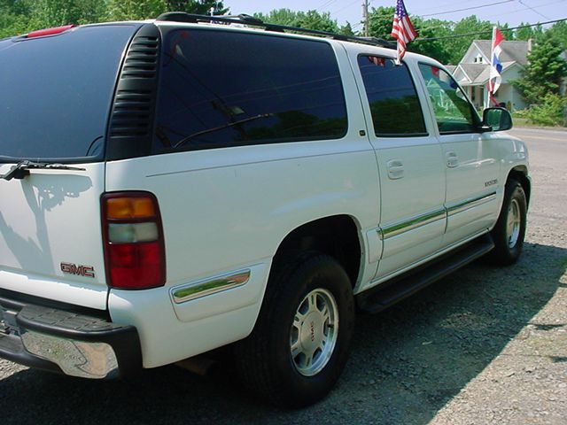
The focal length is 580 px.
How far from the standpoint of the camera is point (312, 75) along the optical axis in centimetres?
347

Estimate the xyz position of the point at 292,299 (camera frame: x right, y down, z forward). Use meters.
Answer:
(0.05, 0.46, 3.05)

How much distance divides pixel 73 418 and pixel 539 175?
40.4ft

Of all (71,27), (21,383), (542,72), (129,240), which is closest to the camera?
(129,240)

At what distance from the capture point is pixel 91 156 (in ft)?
8.14

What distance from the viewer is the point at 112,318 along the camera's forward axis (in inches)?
97.0

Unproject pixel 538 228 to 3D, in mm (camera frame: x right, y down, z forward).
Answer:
(3422, 220, 7848)

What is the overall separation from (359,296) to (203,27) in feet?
6.48

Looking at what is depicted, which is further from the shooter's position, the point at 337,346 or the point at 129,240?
the point at 337,346

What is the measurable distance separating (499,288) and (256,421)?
3159mm

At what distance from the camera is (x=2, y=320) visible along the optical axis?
9.35ft

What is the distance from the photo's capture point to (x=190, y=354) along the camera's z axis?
2.70 metres

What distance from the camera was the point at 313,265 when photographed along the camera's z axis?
320 cm

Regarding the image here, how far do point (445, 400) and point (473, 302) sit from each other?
1833 millimetres

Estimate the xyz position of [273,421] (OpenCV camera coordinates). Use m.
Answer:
(-0.06, 1.13, 3.16)

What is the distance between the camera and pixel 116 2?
30.8 m

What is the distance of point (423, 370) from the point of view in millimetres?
3775

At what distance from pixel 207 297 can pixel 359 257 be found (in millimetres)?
1316

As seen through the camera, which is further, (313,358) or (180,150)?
(313,358)

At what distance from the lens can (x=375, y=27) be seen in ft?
206

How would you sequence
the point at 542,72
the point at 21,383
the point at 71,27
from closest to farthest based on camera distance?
the point at 71,27
the point at 21,383
the point at 542,72

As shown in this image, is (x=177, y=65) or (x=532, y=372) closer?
(x=177, y=65)

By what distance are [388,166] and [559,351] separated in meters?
1.78
